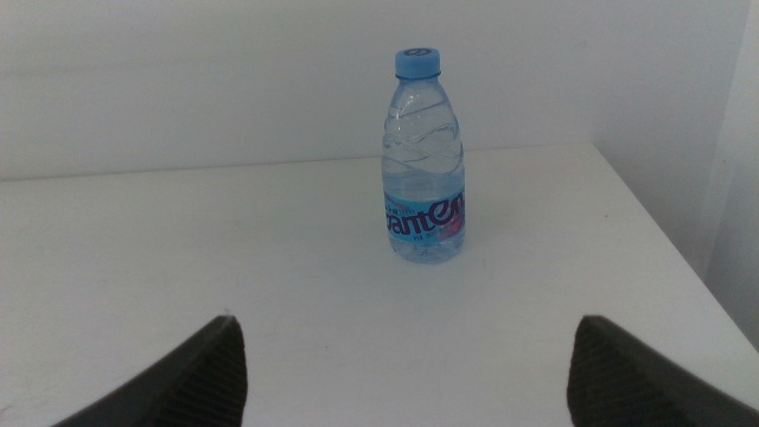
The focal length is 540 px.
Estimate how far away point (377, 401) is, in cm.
32.3
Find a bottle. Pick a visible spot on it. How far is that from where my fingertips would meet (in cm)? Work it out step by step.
Where the fingertips would meet: at (409, 355), depth ≈ 11.9 cm
Bottle: at (422, 152), depth ≈ 39.1 cm
Forward = object depth - fingertip depth = 39.1 - 11.9 = 27.2 cm
Right of the fingertips ≈ 2.5 cm
Down from the fingertips ≈ -7.5 cm
Total distance = √(forward² + right² + down²) = √(27.2² + 2.5² + (-7.5)²) = 28.3 cm
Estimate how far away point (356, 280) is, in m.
0.430
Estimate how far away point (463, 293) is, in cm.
40.5
